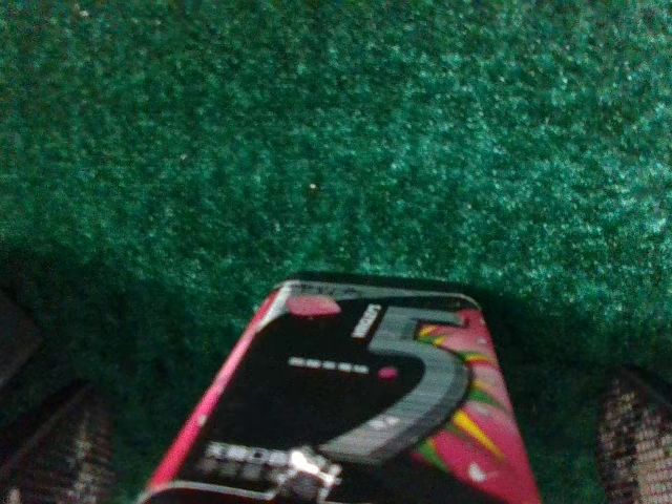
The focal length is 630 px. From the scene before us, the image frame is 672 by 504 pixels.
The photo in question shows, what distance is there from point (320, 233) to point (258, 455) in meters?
0.07

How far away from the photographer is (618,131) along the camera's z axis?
117mm

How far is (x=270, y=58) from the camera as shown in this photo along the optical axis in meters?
0.12

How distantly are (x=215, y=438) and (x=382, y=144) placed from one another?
0.07 m

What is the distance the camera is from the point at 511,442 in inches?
2.89

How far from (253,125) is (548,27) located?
5.7 cm

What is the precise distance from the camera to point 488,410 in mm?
80

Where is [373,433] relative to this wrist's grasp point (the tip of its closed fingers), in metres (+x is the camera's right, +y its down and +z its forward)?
(0.000, -0.010, -0.046)

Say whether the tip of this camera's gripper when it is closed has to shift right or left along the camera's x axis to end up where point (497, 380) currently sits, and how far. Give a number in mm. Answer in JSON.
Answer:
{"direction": "right", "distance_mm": 18}

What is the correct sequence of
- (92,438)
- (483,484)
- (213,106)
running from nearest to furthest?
(483,484)
(92,438)
(213,106)

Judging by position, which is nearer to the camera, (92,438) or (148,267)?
(92,438)

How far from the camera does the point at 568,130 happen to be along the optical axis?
0.12 m

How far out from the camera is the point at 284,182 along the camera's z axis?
0.416ft

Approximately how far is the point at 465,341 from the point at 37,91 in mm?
97

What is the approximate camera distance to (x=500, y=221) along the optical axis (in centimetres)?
12.4

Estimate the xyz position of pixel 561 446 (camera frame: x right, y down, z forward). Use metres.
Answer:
(0.048, 0.041, 0.136)

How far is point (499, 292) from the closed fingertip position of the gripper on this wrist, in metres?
0.04

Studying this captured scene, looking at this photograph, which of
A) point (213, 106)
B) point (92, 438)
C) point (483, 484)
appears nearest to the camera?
point (483, 484)

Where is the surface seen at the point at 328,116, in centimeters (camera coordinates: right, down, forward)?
(-0.1, -2.7, 12.2)

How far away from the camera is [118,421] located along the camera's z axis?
0.15 metres

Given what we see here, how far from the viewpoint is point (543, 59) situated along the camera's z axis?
11.5 centimetres

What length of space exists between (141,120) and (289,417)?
7.6cm

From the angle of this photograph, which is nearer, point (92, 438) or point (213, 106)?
point (92, 438)

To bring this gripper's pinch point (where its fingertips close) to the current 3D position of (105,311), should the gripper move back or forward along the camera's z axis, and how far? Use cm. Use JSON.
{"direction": "forward", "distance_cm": 2.0}

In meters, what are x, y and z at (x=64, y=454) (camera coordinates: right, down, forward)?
(-0.039, 0.029, 0.093)

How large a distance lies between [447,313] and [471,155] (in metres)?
0.03

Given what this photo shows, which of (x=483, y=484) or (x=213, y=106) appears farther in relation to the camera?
(x=213, y=106)
